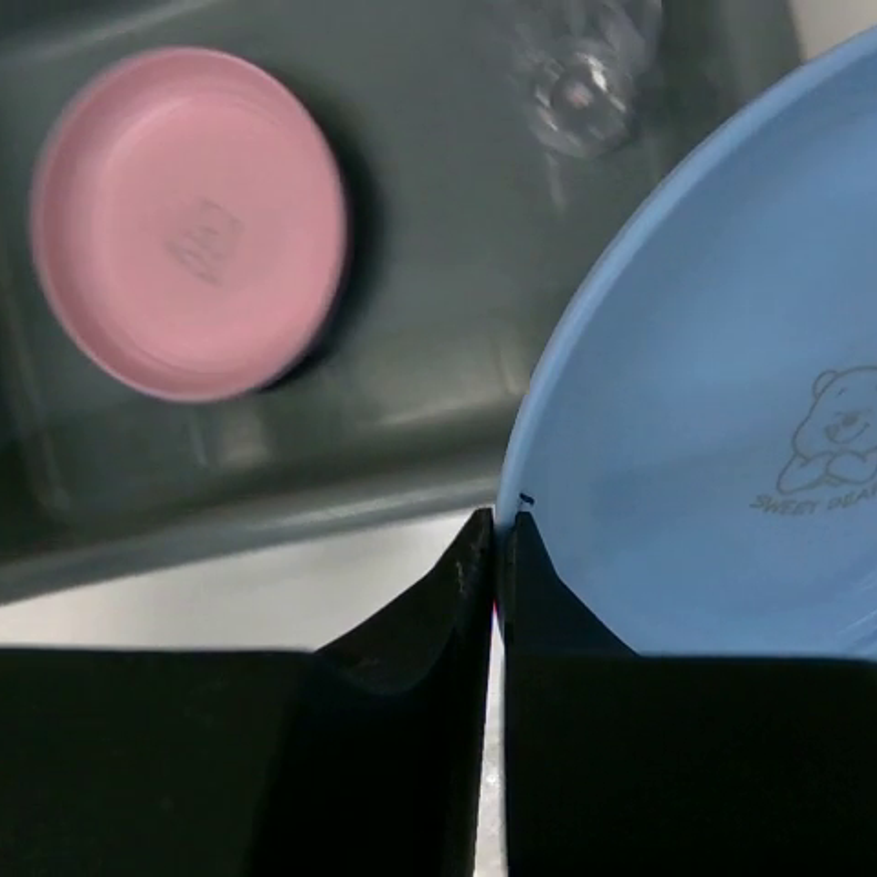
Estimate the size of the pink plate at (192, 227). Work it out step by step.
True span ≈ 20.1 cm
Edge pixels: (188, 48), (188, 401)
Apparent span = 401 - 48 = 353 px
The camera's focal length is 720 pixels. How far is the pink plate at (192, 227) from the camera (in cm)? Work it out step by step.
Distance from the camera = focal length * true span / apparent span = 720 * 20.1 / 353 = 41.0 cm
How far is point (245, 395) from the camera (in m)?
0.448
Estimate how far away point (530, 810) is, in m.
0.030
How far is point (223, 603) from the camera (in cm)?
46.3
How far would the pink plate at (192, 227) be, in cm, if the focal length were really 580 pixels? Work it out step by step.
Distance from the camera = focal length * true span / apparent span = 580 * 20.1 / 353 = 33.0 cm
